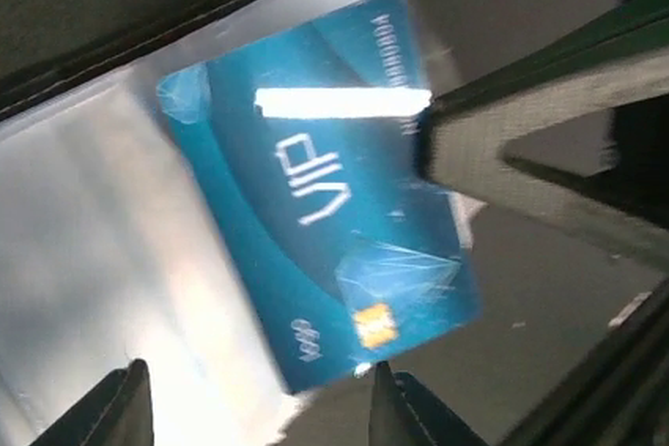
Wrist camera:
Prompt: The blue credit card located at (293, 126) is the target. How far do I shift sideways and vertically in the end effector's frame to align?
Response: Right 0.006 metres, up 0.027 metres

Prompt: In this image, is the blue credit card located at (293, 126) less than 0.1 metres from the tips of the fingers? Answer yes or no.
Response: Yes

